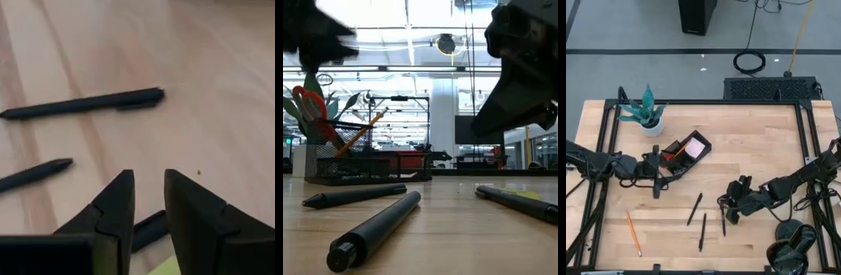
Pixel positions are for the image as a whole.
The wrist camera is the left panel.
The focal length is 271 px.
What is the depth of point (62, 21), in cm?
27.2
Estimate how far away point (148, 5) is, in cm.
25.0
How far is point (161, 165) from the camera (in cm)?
17.8
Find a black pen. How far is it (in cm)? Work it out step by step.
Pixel: (147, 230)
Endpoints: (143, 221), (154, 241)
Apparent size = sqrt((154 - 143)**2 + (241 - 221)**2) = 23 px
Actual size ~ 1.3 cm
Depth = focal length * actual size / apparent size = 271 * 1.3 / 23 = 15.3 cm
